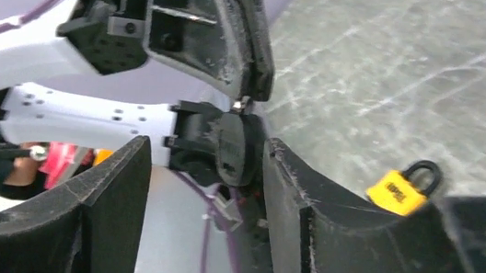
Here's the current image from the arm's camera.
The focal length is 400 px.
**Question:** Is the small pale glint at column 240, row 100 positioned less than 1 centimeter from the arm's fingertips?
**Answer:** No.

